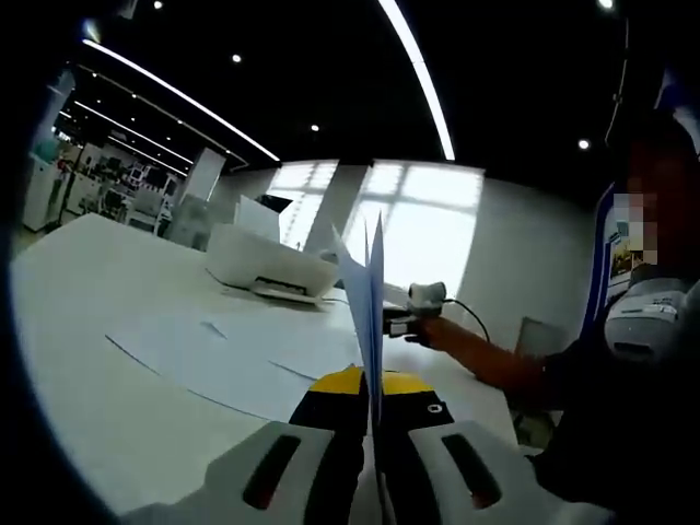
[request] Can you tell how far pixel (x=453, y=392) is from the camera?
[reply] The depth is 0.32 m.
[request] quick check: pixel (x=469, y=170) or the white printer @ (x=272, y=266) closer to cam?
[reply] The white printer @ (x=272, y=266).
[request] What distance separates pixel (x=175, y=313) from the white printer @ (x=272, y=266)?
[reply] Approximately 0.37 m.
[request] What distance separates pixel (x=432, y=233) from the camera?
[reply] It's 2.79 m away.
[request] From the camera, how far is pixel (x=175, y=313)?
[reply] Its depth is about 0.23 m.
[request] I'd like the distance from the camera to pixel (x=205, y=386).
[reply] It's 0.14 m away.
